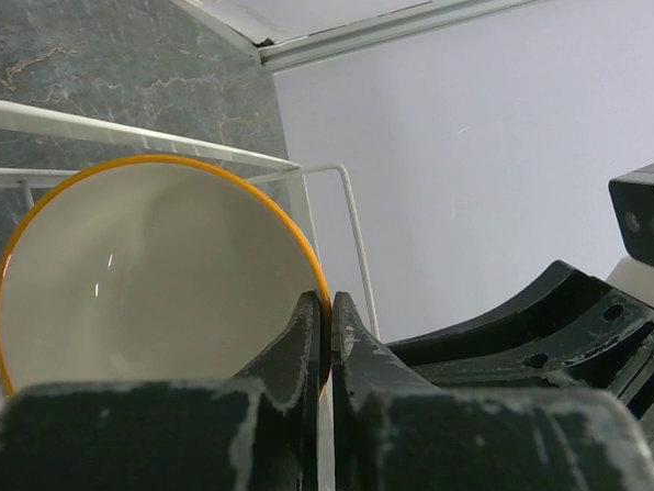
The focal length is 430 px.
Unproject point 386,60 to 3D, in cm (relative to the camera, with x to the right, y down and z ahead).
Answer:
(8.8, -27.2, 62.8)

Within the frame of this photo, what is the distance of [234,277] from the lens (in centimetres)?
17.4

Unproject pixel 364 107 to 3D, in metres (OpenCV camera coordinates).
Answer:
(0.057, -0.208, 0.642)

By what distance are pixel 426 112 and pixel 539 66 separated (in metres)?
0.164

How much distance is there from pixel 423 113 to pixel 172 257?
0.534 meters

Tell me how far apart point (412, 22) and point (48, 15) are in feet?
1.609

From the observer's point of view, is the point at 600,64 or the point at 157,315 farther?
the point at 600,64

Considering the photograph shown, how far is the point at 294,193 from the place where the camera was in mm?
312

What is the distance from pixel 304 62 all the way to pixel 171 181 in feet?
1.809

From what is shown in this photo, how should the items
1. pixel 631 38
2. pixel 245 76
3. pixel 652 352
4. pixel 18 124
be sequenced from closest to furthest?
pixel 18 124
pixel 652 352
pixel 245 76
pixel 631 38

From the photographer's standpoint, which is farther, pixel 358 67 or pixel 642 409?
pixel 358 67

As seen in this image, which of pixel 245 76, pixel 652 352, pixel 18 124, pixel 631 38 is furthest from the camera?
pixel 631 38

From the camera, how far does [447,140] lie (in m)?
0.625

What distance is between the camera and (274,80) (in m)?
0.661

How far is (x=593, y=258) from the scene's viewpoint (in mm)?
603

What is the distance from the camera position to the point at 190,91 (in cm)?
38.7

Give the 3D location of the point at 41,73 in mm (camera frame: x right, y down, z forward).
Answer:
(-156, -94, 233)

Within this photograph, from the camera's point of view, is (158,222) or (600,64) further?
(600,64)

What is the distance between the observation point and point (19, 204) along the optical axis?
0.209 m

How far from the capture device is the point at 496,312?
0.668 feet

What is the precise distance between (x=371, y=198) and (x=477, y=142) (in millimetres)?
174

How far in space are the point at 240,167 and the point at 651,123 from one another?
54.9cm

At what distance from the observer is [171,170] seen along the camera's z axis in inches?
5.92
